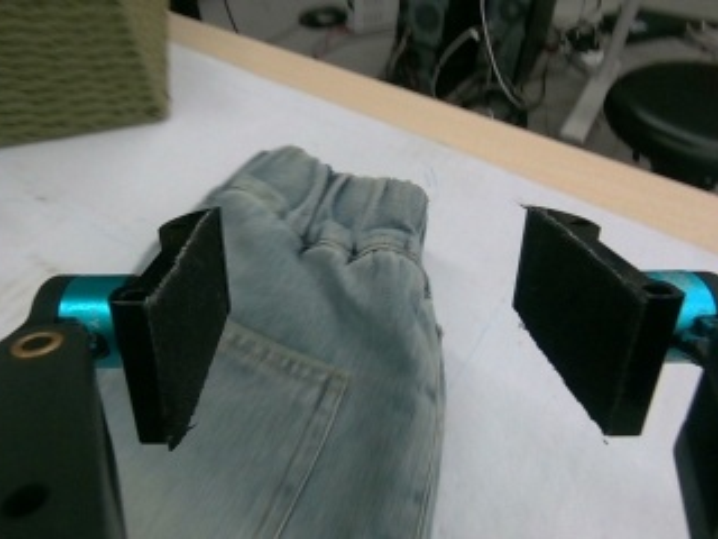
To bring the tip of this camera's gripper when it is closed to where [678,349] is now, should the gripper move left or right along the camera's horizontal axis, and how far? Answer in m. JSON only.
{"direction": "right", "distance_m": 0.051}

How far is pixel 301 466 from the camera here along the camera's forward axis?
19.1 centimetres

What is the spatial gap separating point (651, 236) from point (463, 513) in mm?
209

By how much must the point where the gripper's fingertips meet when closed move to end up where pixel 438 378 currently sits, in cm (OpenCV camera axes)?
(2.8, 3.7, 8.3)

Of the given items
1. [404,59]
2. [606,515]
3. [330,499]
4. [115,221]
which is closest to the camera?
[330,499]

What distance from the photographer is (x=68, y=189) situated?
1.104 feet

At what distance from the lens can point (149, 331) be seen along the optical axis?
0.237 ft

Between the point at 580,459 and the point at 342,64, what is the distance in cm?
180.9

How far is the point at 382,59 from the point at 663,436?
1808 mm

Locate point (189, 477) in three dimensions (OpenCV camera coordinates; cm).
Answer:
(-6.7, 8.2, 19.0)

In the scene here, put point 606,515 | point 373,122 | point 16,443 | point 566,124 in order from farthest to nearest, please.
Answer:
point 566,124 > point 373,122 > point 606,515 > point 16,443

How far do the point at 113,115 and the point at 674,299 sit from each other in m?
0.403

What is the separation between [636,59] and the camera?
1.731 m

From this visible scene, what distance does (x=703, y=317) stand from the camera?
8.3 centimetres

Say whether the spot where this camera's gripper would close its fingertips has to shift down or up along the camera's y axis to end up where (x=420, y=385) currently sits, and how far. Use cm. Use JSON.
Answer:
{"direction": "down", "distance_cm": 3.7}

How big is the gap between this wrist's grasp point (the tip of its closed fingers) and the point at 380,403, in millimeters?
92

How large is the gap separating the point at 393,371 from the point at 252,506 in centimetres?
7.5

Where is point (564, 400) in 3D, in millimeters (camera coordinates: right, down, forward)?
(98, 63, 238)

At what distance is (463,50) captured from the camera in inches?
61.30

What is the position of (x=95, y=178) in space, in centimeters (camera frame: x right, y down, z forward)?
(-19.3, -6.6, 34.5)

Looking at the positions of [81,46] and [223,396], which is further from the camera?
[81,46]

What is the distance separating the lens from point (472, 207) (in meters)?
0.323

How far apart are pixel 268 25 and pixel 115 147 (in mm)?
1897

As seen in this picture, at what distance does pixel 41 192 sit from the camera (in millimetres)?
335

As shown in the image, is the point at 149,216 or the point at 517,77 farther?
the point at 517,77

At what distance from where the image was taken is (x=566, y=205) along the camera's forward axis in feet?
1.068

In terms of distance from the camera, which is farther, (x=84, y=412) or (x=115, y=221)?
(x=115, y=221)
